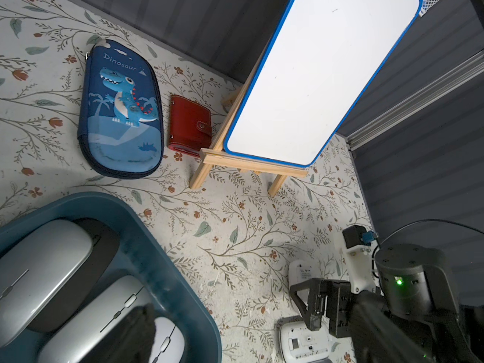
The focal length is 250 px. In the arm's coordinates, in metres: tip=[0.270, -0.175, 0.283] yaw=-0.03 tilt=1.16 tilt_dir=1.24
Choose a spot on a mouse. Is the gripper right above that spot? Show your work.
Mouse: pixel (5, 299)
Where the gripper would land: (111, 343)
Error right in the image ≈ -0.101 m
Error up in the image ≈ 0.026 m
Image right, in the arm's axes = (cos(yaw), sin(yaw)) = (cos(-0.03), sin(-0.03)) = (1.000, -0.030)
Image up, in the arm's axes = (-sin(yaw), cos(yaw)) = (0.030, 1.000)
Move = error right × image right + error up × image up = -0.101 × (1.000, -0.030) + 0.026 × (0.030, 1.000) = (-0.100, 0.029) m
Target = tip + move = (0.270, -0.175) + (-0.100, 0.029) = (0.170, -0.146) m
Distance to move = √((-0.100)² + 0.029²) = 0.104 m
Lined up (within 0.02 m)? 0.104 ≥ 0.02, so no
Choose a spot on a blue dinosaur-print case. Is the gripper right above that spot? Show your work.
Blue dinosaur-print case: pixel (121, 131)
Where the gripper would land: (111, 343)
Error right in the image ≈ -0.063 m (measured in the arm's xy plane; from this camera angle, the point appears right of the landing spot)
Error up in the image ≈ 0.233 m
Image right, in the arm's axes = (cos(yaw), sin(yaw)) = (cos(-0.03), sin(-0.03)) = (1.000, -0.030)
Image up, in the arm's axes = (-sin(yaw), cos(yaw)) = (0.030, 1.000)
Move = error right × image right + error up × image up = -0.063 × (1.000, -0.030) + 0.233 × (0.030, 1.000) = (-0.056, 0.235) m
Target = tip + move = (0.270, -0.175) + (-0.056, 0.235) = (0.214, 0.060) m
Distance to move = √((-0.056)² + 0.235²) = 0.242 m
Lined up (within 0.02 m)? 0.242 ≥ 0.02, so no
